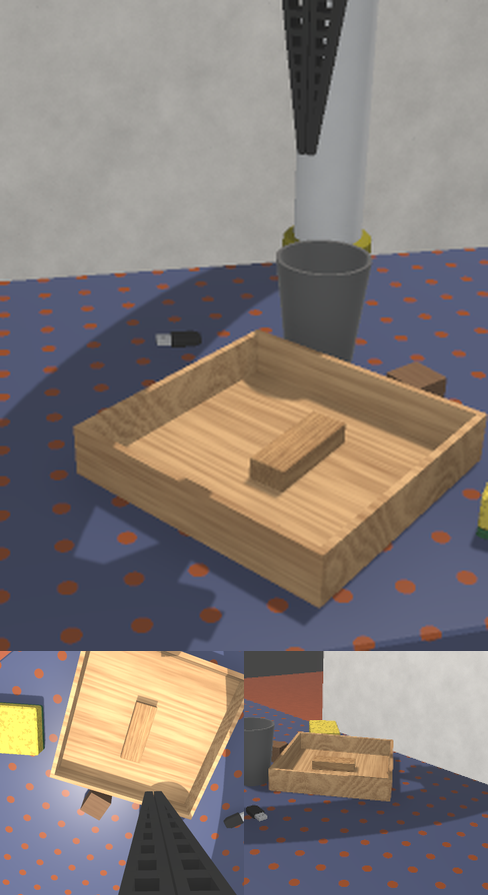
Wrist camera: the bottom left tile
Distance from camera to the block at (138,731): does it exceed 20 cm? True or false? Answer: True.
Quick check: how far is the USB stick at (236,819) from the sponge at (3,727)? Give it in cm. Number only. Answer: 33.7
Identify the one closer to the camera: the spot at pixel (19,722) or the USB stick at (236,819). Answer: spot at pixel (19,722)
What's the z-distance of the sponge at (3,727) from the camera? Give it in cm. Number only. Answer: 32.6
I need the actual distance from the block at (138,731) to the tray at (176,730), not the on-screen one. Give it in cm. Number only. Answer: 5.3
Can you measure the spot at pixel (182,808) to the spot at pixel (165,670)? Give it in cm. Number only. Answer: 18.1
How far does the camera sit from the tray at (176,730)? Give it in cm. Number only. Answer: 35.0
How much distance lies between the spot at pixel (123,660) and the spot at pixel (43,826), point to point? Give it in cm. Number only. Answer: 25.9
